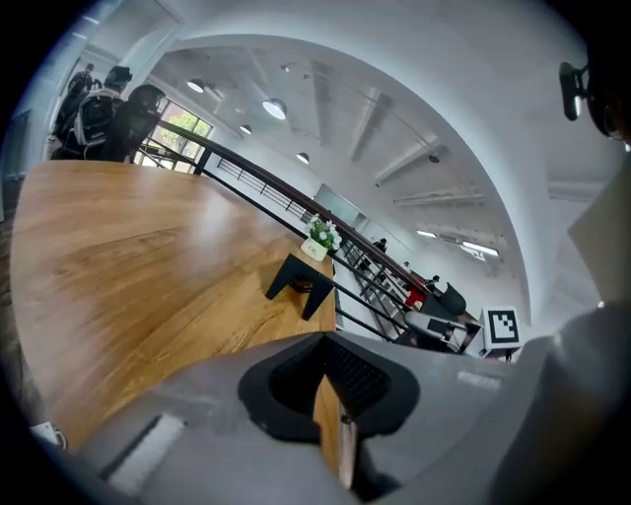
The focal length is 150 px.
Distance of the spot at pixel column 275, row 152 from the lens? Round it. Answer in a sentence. Judging by eye, the spot at pixel column 275, row 152 is 5.6 m from the camera.
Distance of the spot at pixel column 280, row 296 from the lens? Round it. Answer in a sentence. Judging by eye, the spot at pixel column 280, row 296 is 0.3 m from the camera.
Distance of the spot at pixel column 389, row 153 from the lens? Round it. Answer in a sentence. Judging by eye, the spot at pixel column 389, row 153 is 3.7 m from the camera.
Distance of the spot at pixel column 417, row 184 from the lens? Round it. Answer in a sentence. Judging by eye, the spot at pixel column 417, row 184 is 4.1 m from the camera.
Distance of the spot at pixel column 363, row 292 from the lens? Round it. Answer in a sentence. Judging by eye, the spot at pixel column 363, row 292 is 2.7 m from the camera.
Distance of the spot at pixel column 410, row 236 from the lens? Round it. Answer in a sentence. Judging by eye, the spot at pixel column 410, row 236 is 6.3 m from the camera.
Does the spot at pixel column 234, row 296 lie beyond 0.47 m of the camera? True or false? false
